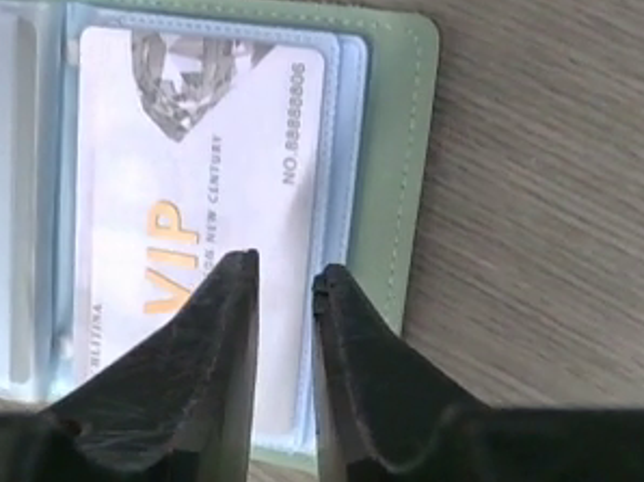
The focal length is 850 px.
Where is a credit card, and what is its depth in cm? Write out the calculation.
Pixel: (199, 130)
Edge pixels: (77, 226), (312, 239)
Span in the image = sqrt((312 - 77)^2 + (239 - 226)^2) = 235 px
Physical span: about 5.4 cm
Distance from the camera = focal length * physical span / span in the image = 850 * 5.4 / 235 = 19.5 cm
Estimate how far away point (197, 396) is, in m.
0.08
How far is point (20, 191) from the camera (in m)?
0.20
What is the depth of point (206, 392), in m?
0.09
